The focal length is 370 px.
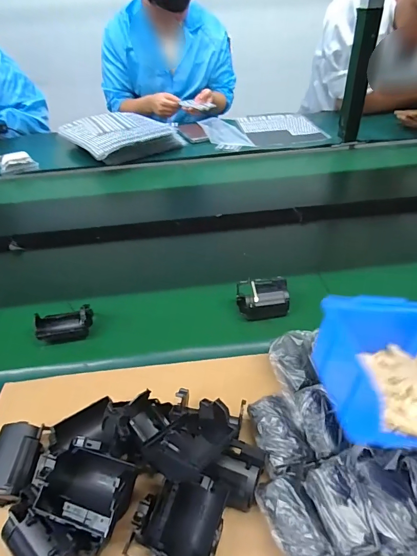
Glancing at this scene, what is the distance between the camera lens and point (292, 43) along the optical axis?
2212 millimetres

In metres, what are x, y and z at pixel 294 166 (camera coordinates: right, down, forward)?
(0.242, -0.316, 1.045)

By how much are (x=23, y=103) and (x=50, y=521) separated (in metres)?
1.373

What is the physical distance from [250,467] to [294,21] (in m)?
2.521

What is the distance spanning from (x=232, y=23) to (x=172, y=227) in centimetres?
210.1

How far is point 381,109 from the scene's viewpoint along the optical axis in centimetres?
122.2

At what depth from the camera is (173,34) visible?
4.230ft

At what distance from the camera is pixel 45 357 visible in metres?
0.509

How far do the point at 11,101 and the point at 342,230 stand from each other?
1182 millimetres

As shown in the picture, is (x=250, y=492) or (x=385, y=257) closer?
(x=250, y=492)

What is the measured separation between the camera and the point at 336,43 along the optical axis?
112.9cm

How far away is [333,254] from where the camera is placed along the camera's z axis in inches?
45.73

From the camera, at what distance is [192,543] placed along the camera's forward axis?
310mm

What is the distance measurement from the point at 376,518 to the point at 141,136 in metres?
0.939

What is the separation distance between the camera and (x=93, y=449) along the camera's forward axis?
32.8 centimetres

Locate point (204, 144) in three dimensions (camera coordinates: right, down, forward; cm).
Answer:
(-1.1, -39.4, 109.3)

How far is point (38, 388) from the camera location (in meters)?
0.448

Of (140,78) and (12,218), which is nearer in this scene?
(140,78)

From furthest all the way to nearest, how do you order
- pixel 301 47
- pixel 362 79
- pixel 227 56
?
pixel 301 47, pixel 227 56, pixel 362 79

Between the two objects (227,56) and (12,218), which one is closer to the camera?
(227,56)

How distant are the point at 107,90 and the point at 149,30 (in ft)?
0.914

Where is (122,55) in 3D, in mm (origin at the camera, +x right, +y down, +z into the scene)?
(-313, -811, 1350)

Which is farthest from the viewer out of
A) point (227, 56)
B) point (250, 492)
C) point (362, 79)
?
point (227, 56)
